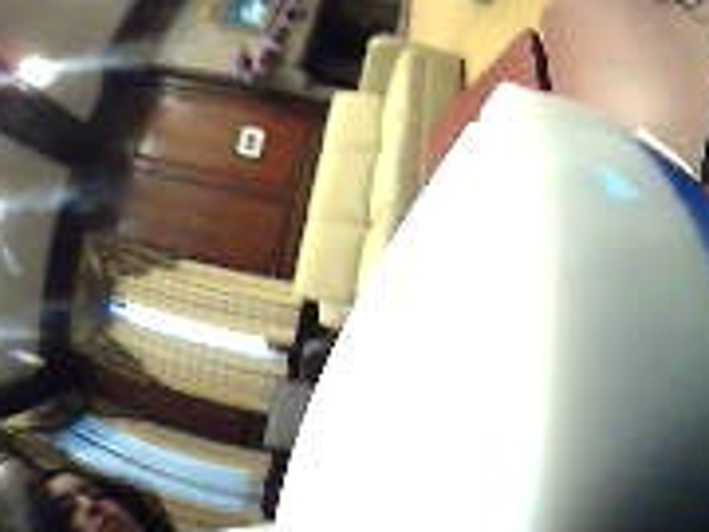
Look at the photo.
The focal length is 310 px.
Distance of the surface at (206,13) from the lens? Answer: Roughly 288.6 cm from the viewpoint.
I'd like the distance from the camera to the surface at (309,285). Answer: It's 193.5 cm away.
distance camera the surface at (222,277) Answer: That's 347.1 cm.
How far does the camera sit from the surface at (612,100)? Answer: About 31.3 cm.
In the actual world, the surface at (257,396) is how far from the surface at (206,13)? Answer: 505.1 cm
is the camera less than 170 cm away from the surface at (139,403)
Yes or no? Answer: No
